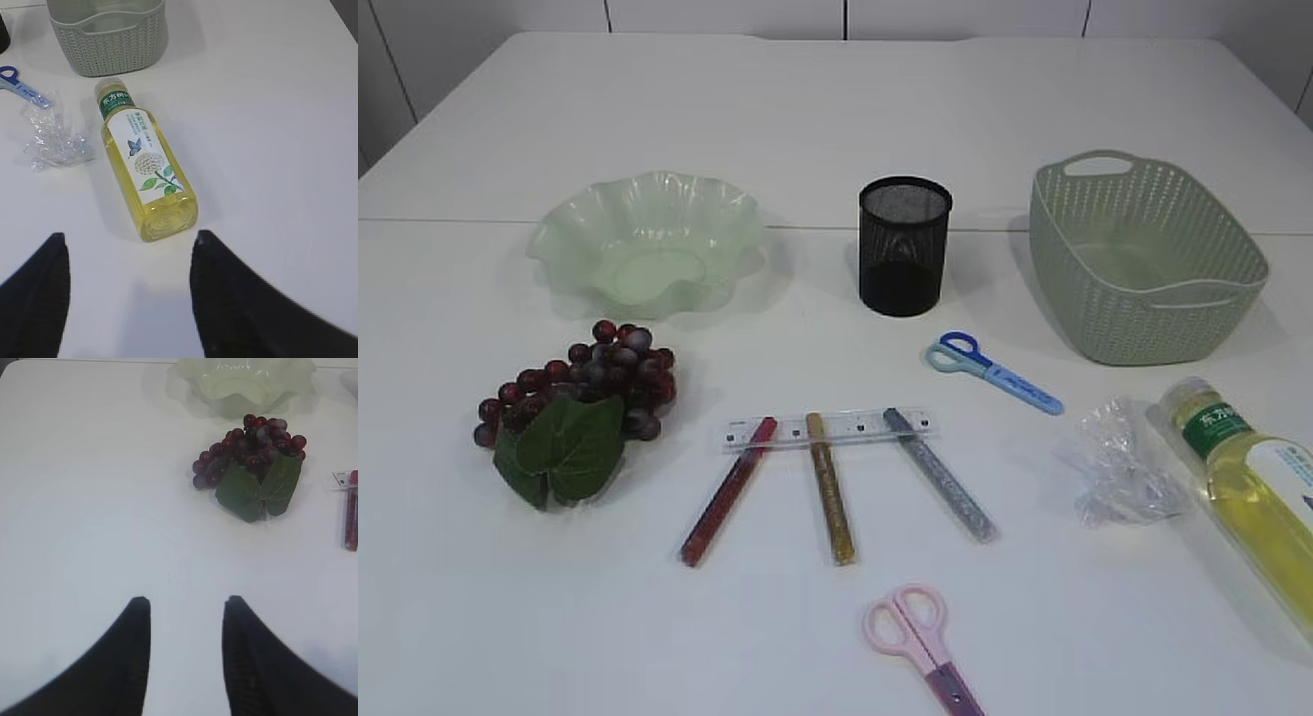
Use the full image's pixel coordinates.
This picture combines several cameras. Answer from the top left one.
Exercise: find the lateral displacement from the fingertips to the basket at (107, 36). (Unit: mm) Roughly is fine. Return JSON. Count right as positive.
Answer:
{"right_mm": -18}
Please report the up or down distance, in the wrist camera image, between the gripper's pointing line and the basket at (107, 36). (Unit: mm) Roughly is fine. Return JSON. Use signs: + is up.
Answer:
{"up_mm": 30}
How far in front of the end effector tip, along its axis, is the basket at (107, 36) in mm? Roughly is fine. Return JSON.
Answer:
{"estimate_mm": 382}
